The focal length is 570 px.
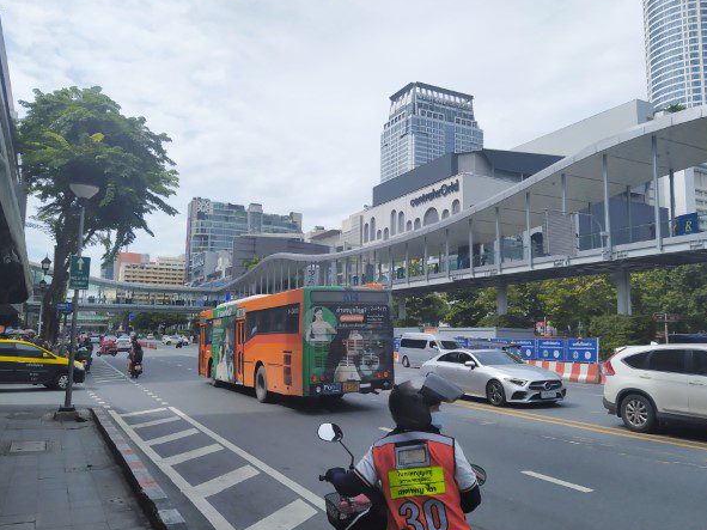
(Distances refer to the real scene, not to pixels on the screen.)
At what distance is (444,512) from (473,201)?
74560 mm

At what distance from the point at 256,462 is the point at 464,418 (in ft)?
18.2

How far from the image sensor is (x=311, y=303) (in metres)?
13.9

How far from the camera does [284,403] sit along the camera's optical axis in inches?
631

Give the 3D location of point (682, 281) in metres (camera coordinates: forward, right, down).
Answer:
(49.89, 29.28, 1.50)

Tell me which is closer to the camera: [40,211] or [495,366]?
[495,366]

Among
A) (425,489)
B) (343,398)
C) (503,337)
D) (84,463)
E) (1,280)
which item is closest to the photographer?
(425,489)

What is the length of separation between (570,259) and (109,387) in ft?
79.6

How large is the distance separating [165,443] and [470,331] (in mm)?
28454

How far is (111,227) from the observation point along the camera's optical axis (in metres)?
30.5

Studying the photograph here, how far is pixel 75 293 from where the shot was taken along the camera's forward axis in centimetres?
1282

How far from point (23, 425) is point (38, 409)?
2915 mm

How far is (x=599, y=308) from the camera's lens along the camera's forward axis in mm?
49032

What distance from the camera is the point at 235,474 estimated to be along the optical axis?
8093 mm

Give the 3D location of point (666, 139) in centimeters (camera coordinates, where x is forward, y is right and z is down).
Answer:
(2979, 1659, -664)

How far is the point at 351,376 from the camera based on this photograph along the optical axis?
45.9 ft

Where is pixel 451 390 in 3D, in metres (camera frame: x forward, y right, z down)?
(3.05, 0.53, 0.68)

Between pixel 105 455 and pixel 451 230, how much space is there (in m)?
41.0

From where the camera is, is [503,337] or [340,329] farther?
[503,337]

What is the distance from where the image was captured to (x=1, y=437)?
10587 mm

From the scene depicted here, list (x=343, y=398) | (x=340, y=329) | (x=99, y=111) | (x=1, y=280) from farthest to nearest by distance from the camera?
(x=99, y=111)
(x=1, y=280)
(x=343, y=398)
(x=340, y=329)

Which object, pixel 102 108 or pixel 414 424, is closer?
pixel 414 424

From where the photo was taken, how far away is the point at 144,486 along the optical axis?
6.83 m
